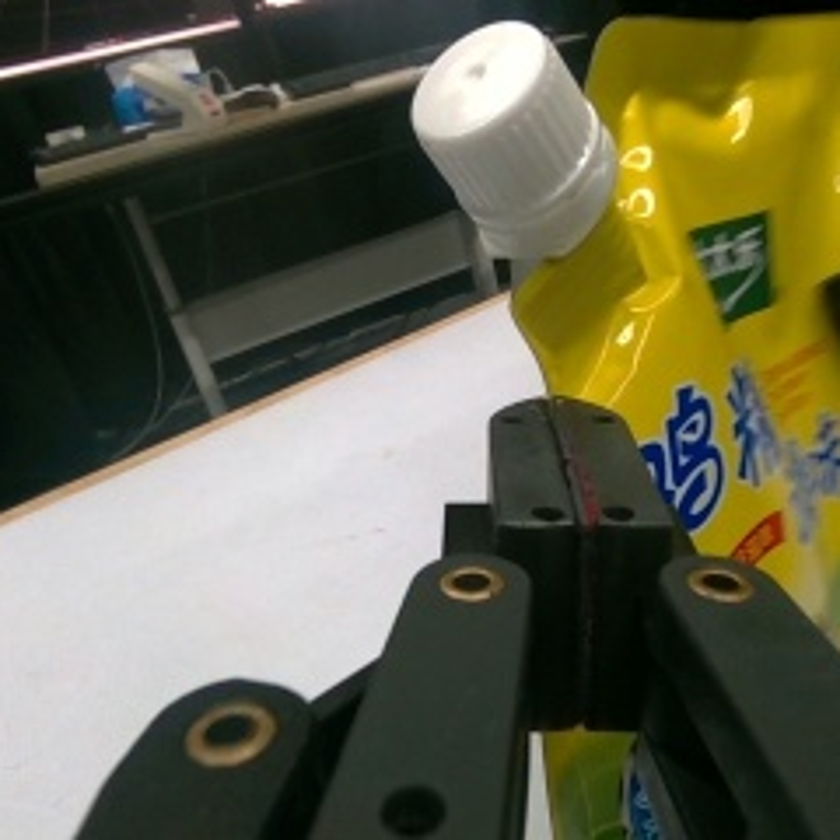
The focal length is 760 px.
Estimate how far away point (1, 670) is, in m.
0.338
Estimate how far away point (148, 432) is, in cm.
176.4
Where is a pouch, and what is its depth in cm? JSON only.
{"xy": [764, 351], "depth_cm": 15.8}
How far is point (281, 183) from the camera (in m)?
1.680
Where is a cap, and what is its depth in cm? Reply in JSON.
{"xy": [516, 134], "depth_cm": 10.0}
